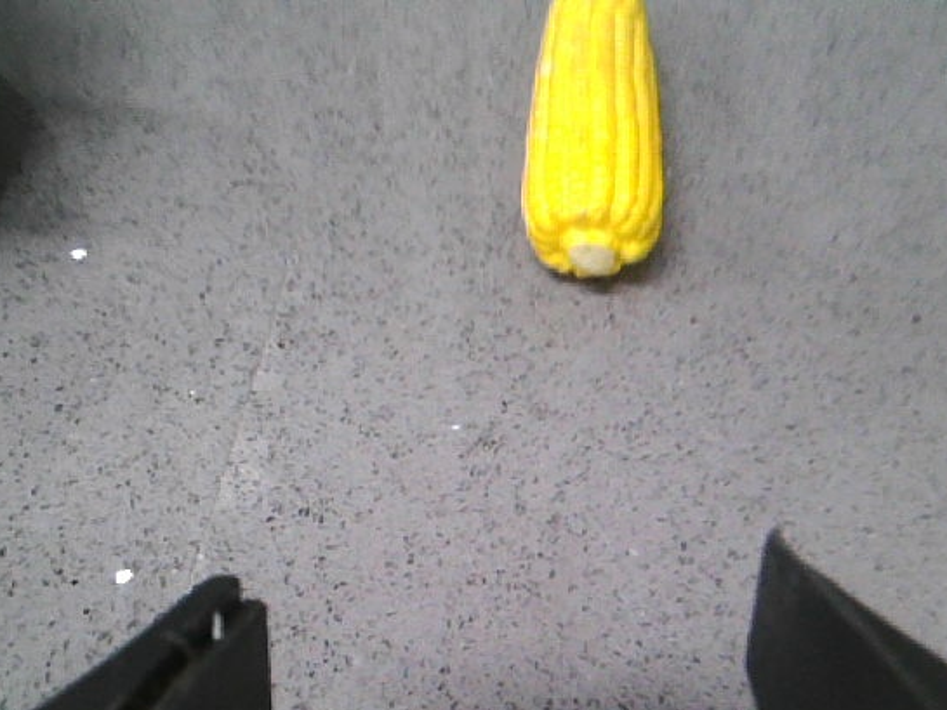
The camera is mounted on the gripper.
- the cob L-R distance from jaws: right: 33 millimetres
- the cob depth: 310 millimetres
